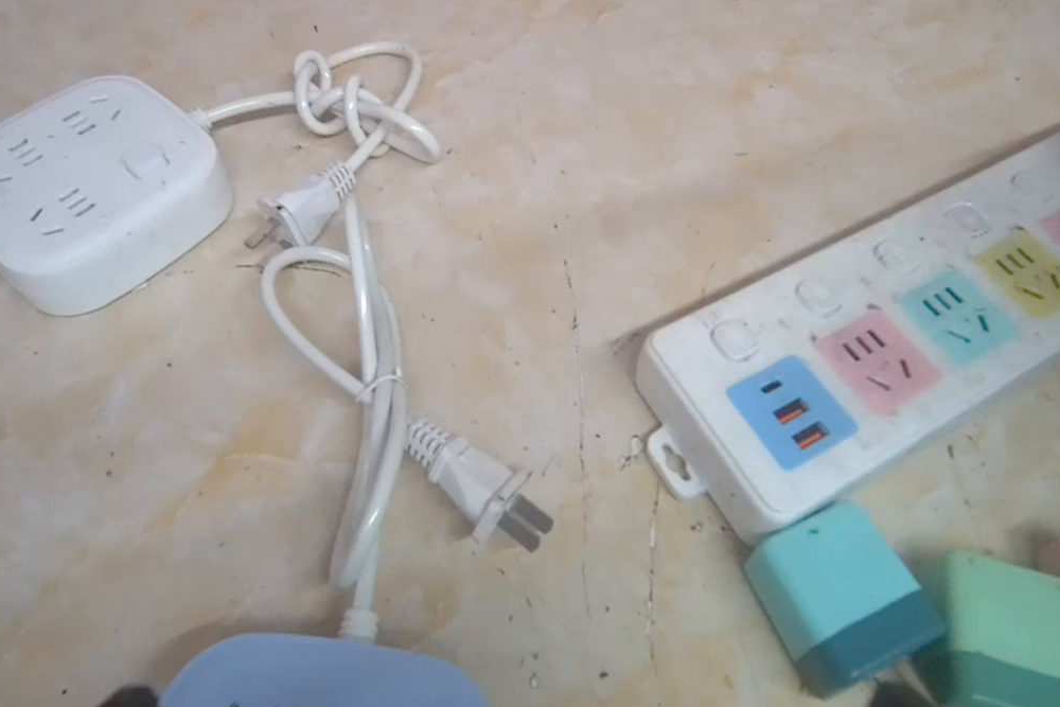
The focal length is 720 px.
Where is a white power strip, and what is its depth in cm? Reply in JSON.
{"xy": [796, 385], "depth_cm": 25.7}
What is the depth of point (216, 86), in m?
0.39
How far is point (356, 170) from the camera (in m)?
0.33
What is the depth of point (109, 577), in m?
0.24
